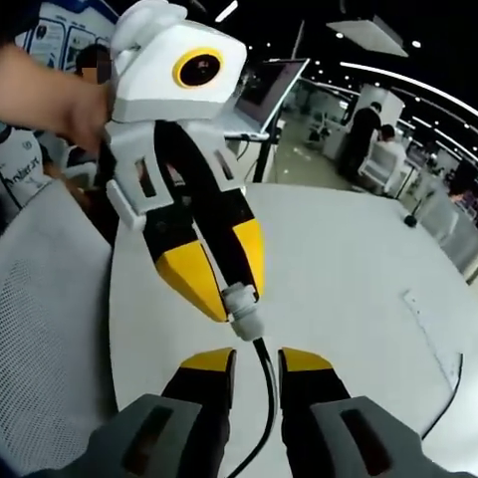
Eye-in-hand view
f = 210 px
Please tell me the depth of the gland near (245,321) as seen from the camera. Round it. Seen from the camera, the gland near (245,321) lies at a depth of 11 centimeters.
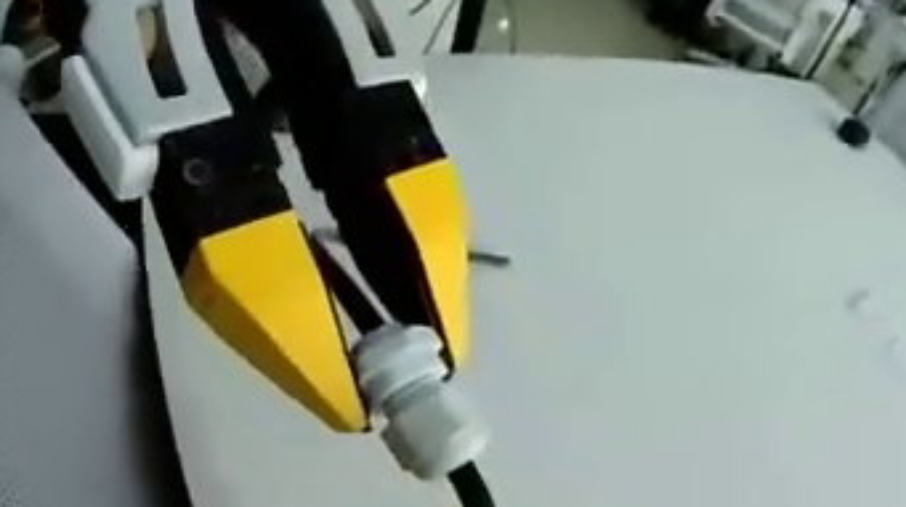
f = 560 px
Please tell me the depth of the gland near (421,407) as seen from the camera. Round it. Seen from the camera, the gland near (421,407) lies at a depth of 11 centimeters.
